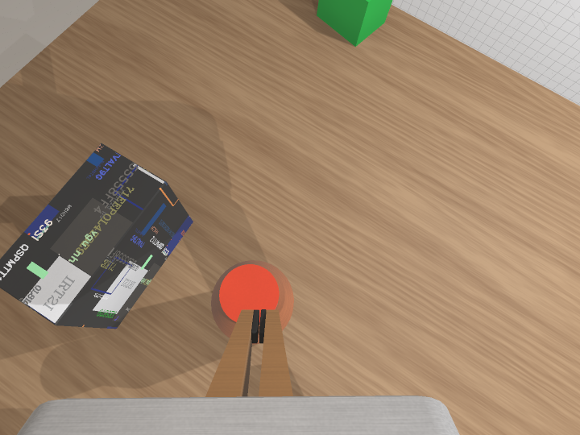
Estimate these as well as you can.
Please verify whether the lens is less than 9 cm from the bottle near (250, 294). No.
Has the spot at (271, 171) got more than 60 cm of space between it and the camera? No.
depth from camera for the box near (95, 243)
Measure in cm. 22.8 cm.
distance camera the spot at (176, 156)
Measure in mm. Around 347 mm.
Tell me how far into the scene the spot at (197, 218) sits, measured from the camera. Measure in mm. Depth: 329 mm.
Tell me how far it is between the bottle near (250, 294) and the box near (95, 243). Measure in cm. Estimated: 11.0 cm.
